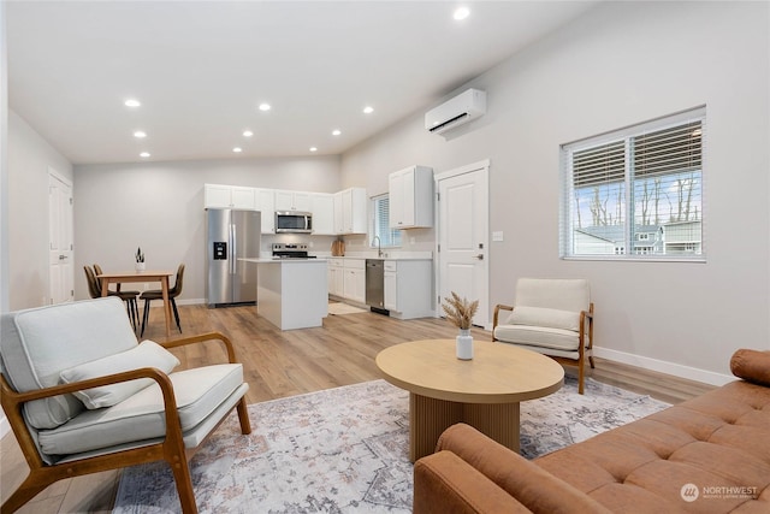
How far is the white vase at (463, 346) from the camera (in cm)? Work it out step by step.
Endpoints: (464, 329), (464, 360)
Physical size ≈ 17.0 cm
Size in pixels = 360 - 329 = 31 px
Focal length ≈ 370 px
Distance from the camera = focal length · physical size / size in pixels = 370 · 17.0 / 31 = 202.9 cm
